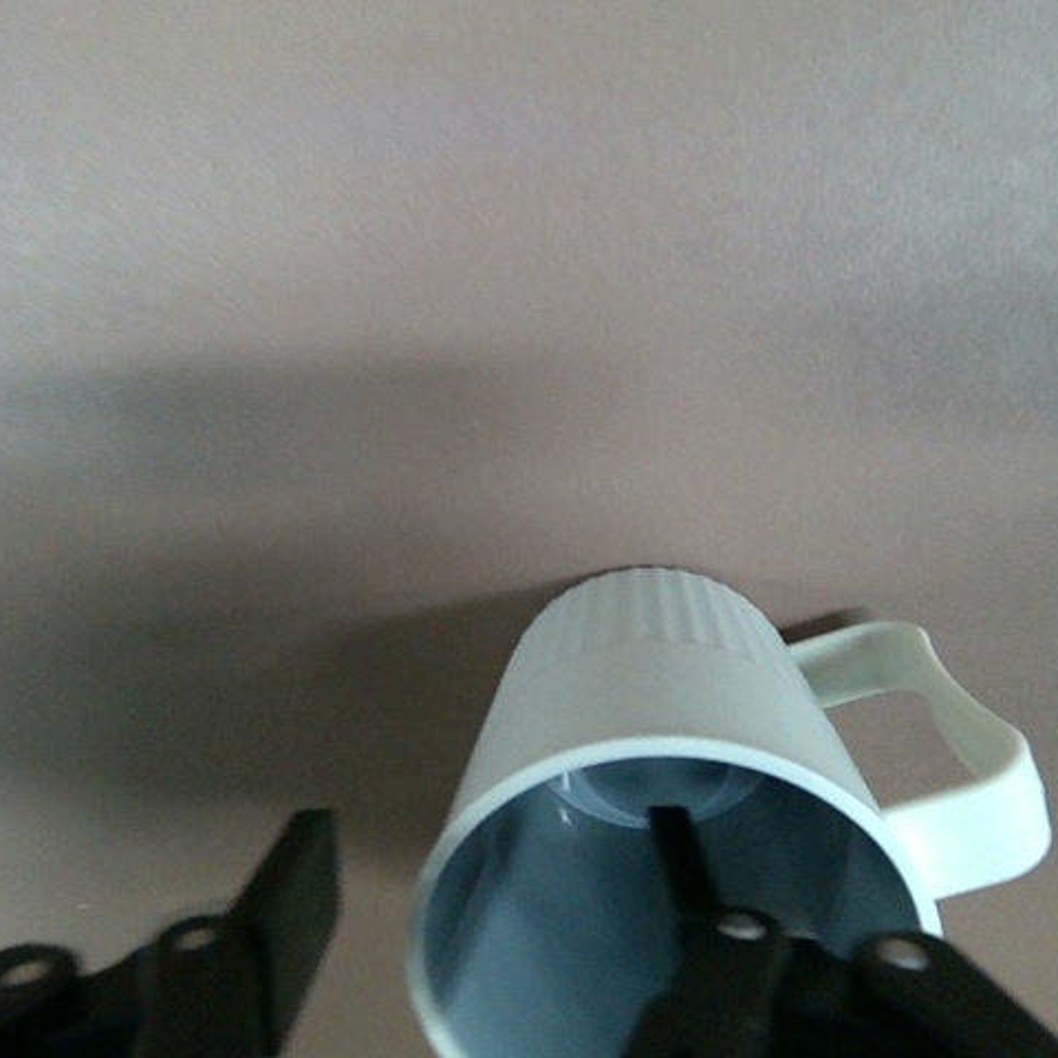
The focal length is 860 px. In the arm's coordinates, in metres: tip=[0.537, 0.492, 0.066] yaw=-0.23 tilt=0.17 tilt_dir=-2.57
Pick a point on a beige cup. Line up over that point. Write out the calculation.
Beige cup: pixel (655, 706)
Where the gripper would land: (493, 842)
Gap right in the picture ≈ 0.030 m
Gap up in the picture ≈ 0.036 m
Picture right, in the arm's axes = (cos(yaw), sin(yaw)) = (cos(-0.23), sin(-0.23)) = (0.974, -0.228)
Picture up, in the arm's axes = (-sin(yaw), cos(yaw)) = (0.228, 0.974)
Move = gap right × picture right + gap up × picture up = 0.030 × (0.974, -0.228) + 0.036 × (0.228, 0.974) = (0.037, 0.028) m
Target = tip + move = (0.537, 0.492) + (0.037, 0.028) = (0.574, 0.520) m
Length of the move = √(0.037² + 0.028²) = 0.046 m
Lined up to begin with (within 0.02 m)? 0.046 ≥ 0.02, so no
